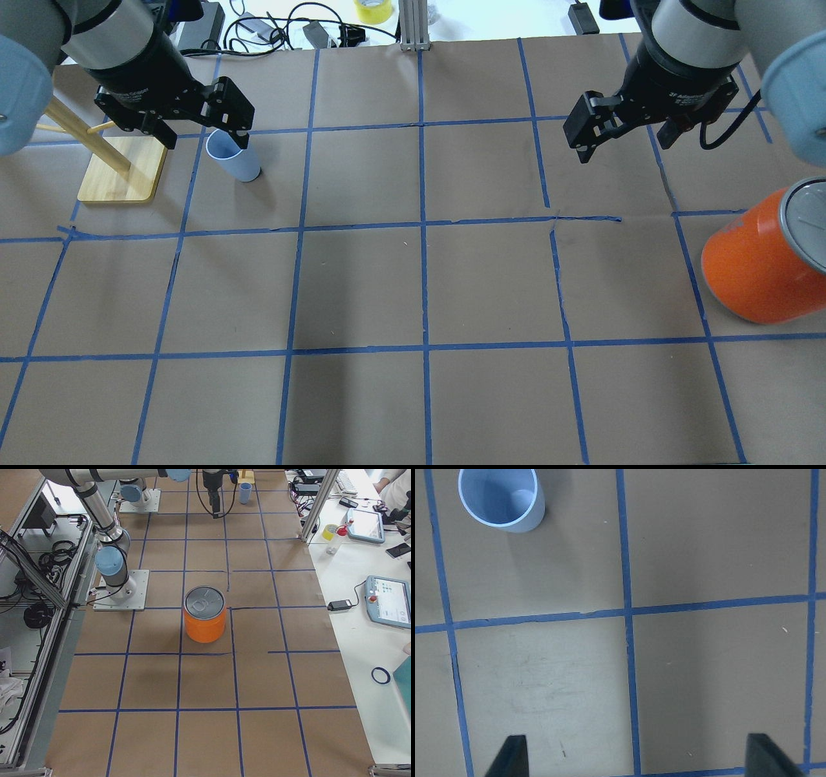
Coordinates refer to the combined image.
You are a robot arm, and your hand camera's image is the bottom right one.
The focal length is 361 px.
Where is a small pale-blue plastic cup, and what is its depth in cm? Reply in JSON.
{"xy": [502, 498], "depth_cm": 43.8}
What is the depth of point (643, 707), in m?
0.49
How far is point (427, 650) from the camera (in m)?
0.48
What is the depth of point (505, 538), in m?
0.46
